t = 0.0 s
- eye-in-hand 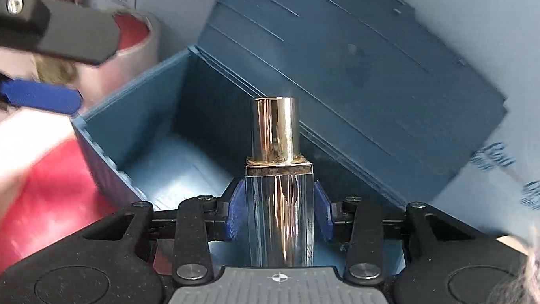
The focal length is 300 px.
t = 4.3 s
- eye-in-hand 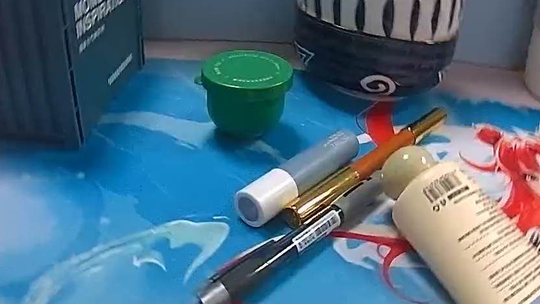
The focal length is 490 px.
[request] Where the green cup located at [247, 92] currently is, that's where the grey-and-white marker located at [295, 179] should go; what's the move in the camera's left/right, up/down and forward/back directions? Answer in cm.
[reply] 2 centimetres left, then 4 centimetres up, then 2 centimetres forward
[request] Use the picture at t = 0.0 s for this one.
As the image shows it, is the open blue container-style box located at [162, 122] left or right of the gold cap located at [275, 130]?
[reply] left
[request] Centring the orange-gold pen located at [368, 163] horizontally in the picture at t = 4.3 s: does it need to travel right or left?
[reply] left
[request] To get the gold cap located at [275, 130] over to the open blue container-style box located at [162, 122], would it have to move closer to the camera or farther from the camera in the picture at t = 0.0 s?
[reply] farther
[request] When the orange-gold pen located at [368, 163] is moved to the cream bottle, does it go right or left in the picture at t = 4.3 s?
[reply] right
